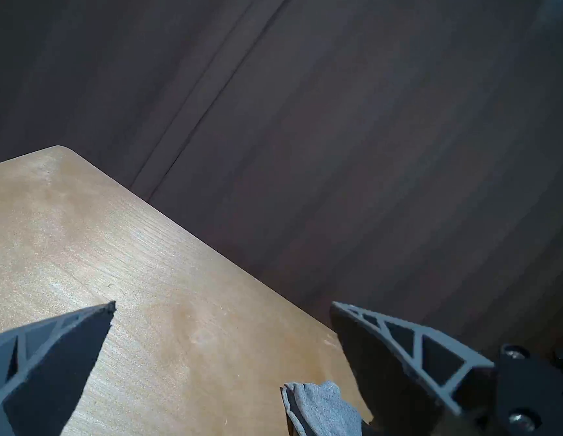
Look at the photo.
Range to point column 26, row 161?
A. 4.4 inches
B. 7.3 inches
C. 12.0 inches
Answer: C
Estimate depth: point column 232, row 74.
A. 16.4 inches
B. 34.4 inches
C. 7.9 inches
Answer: B
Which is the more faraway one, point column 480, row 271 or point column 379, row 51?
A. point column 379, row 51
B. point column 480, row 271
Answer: B
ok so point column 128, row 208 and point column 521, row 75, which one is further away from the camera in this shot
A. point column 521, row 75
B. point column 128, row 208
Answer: A
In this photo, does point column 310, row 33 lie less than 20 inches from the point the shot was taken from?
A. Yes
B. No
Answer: B
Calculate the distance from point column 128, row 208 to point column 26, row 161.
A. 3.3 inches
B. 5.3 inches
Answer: B
